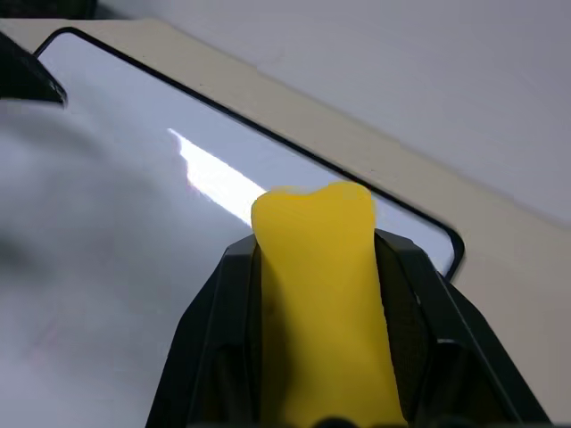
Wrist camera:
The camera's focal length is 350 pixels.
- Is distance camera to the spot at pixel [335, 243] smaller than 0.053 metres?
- No
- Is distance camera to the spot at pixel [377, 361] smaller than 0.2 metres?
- Yes
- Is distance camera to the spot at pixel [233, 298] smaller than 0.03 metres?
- No
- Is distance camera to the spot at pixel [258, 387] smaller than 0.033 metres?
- No
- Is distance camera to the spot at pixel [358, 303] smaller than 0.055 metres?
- No
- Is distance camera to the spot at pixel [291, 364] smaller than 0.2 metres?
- Yes
